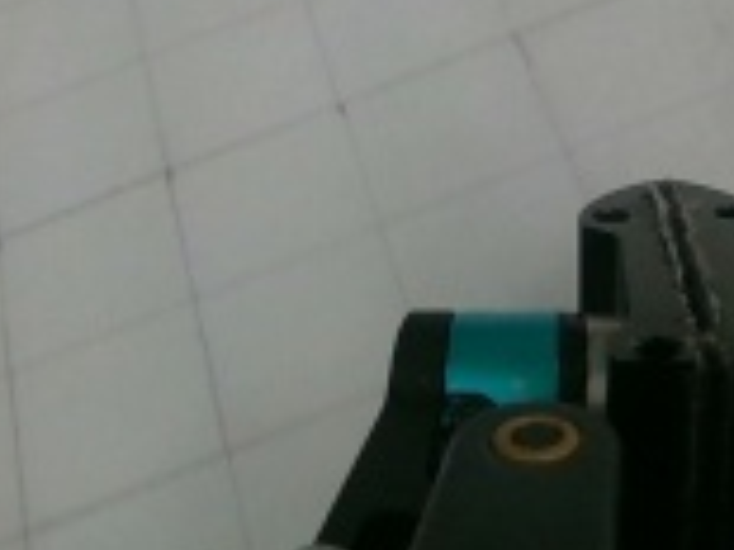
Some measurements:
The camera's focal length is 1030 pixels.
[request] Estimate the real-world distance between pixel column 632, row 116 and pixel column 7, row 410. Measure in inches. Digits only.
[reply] 3.2
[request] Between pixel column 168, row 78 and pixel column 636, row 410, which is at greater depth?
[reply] pixel column 168, row 78
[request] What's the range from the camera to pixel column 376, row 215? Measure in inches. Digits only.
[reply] 5.0
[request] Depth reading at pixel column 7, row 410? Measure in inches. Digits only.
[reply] 5.2
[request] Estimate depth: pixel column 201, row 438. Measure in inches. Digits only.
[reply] 4.8
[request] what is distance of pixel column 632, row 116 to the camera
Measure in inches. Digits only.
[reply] 4.8
